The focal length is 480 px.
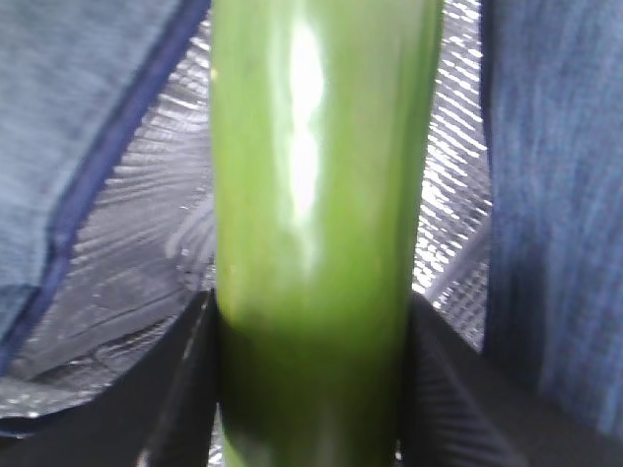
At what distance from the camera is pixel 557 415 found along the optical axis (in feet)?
0.226

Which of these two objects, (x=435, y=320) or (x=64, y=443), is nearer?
(x=64, y=443)

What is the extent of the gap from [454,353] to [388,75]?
0.050 m

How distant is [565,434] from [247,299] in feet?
0.168

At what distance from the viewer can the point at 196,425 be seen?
82 millimetres

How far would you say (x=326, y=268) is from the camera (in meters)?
0.079

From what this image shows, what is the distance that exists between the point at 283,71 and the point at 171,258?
28.4cm

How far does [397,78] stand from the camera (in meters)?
0.076

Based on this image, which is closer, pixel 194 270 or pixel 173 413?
pixel 173 413

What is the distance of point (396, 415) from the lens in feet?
0.331

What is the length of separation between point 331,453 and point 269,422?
1.3cm

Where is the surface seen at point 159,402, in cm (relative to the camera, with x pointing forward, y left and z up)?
(7.2, 2.2, -2.5)

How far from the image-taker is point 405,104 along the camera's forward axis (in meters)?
0.078

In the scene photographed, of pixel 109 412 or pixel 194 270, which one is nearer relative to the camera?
pixel 109 412

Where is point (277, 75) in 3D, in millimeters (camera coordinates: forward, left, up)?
(74, 5, 24)

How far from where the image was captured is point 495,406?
0.071 m

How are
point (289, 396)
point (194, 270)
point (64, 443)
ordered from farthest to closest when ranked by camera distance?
1. point (194, 270)
2. point (289, 396)
3. point (64, 443)

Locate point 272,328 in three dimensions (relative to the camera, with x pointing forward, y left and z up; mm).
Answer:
(85, 7, -16)

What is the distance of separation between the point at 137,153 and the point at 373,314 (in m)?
0.323

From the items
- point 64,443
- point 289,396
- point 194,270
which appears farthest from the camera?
point 194,270

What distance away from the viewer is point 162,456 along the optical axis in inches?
2.47

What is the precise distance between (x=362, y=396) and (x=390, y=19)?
65 mm

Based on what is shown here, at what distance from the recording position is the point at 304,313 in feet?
0.268
